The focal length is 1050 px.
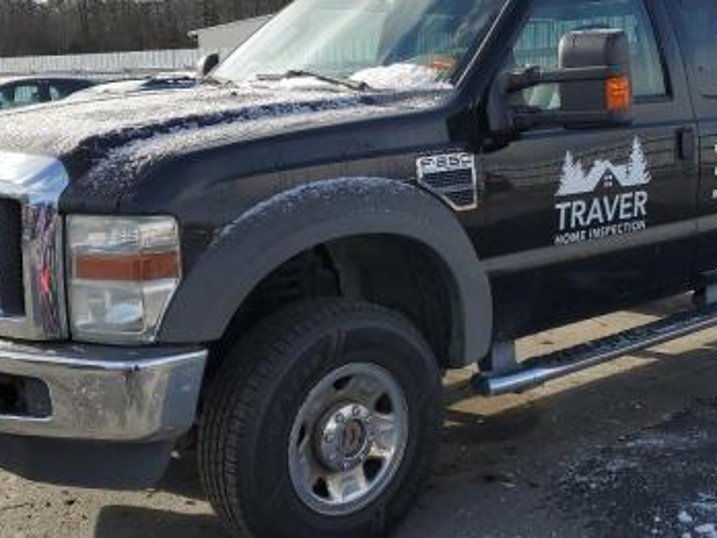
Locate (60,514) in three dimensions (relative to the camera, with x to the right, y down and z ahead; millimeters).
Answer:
(-1141, 941, 4081)

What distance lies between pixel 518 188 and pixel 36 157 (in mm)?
1734

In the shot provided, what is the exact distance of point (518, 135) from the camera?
3.90m

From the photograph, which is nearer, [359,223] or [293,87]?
[359,223]

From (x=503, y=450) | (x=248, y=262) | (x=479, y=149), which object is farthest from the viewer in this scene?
(x=503, y=450)

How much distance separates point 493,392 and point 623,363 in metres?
2.18

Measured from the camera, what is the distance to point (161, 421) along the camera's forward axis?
3.05 meters

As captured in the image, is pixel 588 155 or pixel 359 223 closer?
pixel 359 223

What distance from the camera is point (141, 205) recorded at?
118 inches

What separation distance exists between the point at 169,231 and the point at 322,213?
50 centimetres

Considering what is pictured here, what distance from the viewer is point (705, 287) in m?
5.06

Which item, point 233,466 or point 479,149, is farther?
point 479,149

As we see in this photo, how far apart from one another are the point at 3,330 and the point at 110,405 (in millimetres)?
457

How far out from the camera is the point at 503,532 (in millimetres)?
3725

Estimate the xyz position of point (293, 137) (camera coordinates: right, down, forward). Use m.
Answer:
(-0.21, -0.42, 3.34)

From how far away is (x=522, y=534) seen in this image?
3702 millimetres

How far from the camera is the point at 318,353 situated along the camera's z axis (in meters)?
3.29

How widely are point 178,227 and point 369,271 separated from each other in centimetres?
106

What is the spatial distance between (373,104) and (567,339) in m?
3.12

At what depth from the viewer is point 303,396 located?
10.8 feet

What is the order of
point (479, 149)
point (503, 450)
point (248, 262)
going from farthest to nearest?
point (503, 450) → point (479, 149) → point (248, 262)

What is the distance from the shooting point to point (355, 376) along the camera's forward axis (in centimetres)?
347

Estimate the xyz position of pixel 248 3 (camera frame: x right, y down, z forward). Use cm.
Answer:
(-786, -1901, 7520)
